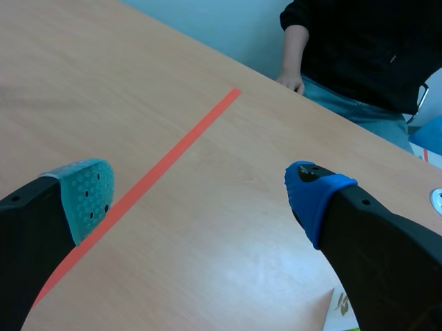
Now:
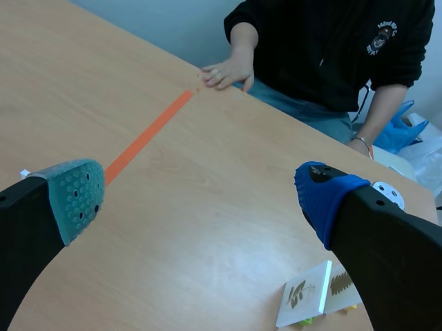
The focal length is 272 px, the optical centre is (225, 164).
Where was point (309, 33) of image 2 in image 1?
[363, 29]
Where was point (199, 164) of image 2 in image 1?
[247, 161]
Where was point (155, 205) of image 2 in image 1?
[203, 200]
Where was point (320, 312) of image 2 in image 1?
hidden
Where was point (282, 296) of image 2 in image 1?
[329, 301]
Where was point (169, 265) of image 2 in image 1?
[215, 259]
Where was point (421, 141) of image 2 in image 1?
out of view
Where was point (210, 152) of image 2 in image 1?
[258, 150]
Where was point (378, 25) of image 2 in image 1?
out of view
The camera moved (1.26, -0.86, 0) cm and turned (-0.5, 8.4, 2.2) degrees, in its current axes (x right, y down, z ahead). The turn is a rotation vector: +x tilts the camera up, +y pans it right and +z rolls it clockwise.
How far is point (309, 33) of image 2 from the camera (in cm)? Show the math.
In image 1: (363, 29)
Lens distortion: small
Without the rotation = (363, 29) rotated by (0.5, -8.4, -2.2) degrees = (312, 30)
Shift in x = 312 − 309 = 3 px, too small to triangulate
Depth ≈ 74.8 cm
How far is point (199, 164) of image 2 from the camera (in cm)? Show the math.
In image 1: (247, 161)
Lens distortion: small
Without the rotation = (247, 161) rotated by (0.5, -8.4, -2.2) degrees = (207, 159)
Shift in x = 207 − 199 = 8 px, too small to triangulate
Depth ≈ 46.4 cm
